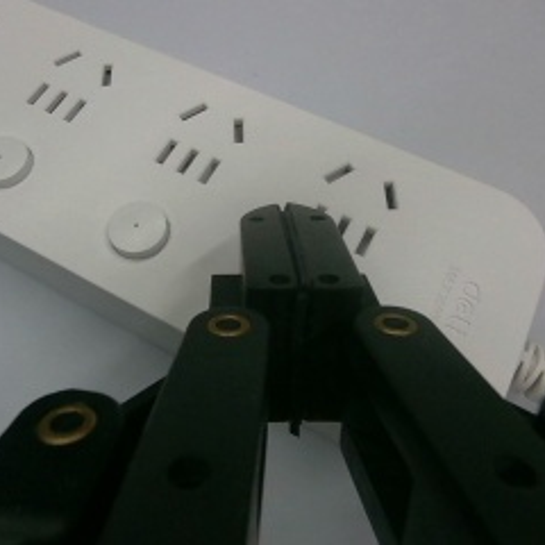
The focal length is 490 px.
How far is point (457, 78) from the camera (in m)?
0.172
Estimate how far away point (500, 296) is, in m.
0.107
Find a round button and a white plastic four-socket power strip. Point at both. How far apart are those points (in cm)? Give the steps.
Round button: at (137, 230), depth ≈ 11.4 cm
White plastic four-socket power strip: at (78, 151), depth ≈ 12.6 cm
Difference across the image ≈ 2.8 cm
Depth difference = 12.6 - 11.4 = 1.2 cm
Distance = √(difference across the image² + depth difference²) = √(2.8² + 1.2²) = 3.0 cm
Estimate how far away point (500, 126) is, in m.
0.164
